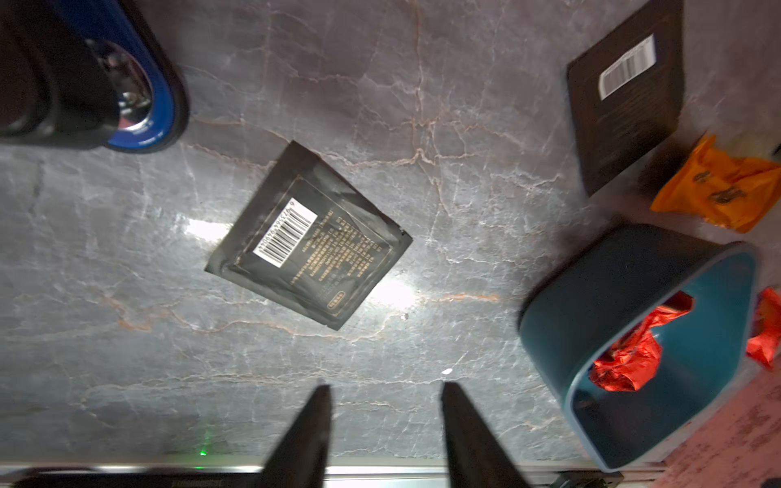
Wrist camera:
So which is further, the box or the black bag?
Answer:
The box
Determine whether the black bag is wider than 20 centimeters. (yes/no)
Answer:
No
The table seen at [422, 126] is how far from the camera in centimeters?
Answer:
15.0 centimeters
